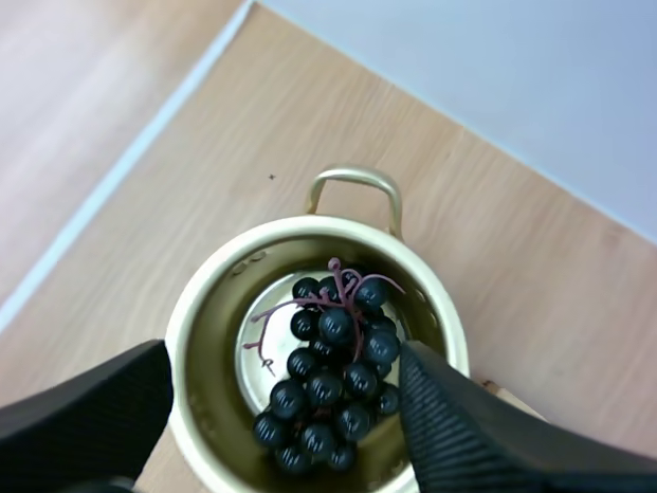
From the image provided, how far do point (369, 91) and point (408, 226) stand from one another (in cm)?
11.3

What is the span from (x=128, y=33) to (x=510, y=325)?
15.27 inches

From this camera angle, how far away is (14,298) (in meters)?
0.32

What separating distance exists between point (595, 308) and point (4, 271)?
44.2 centimetres

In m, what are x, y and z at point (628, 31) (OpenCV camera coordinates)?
(0.128, -0.092, 0.172)

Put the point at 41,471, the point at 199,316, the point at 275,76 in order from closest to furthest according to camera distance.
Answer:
the point at 41,471
the point at 199,316
the point at 275,76

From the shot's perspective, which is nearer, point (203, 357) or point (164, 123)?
point (203, 357)

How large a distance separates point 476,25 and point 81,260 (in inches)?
12.48

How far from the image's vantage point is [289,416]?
8.45 inches

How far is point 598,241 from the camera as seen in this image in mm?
288

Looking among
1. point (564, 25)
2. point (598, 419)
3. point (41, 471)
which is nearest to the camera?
point (41, 471)

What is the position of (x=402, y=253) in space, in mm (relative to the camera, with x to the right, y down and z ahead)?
(41, 4, 224)

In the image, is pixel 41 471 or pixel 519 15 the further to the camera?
pixel 519 15

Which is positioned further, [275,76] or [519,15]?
[275,76]

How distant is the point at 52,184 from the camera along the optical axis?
0.33 meters

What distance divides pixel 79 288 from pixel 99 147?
115mm

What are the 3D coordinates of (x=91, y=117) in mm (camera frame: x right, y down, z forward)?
(-196, -107, 339)

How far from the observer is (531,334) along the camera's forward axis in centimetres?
28.1

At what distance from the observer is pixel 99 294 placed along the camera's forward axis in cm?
31.1

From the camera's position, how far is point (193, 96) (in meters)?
0.34

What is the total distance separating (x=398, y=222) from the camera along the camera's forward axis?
233 mm

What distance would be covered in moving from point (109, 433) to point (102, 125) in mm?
320

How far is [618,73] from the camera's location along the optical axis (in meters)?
0.19
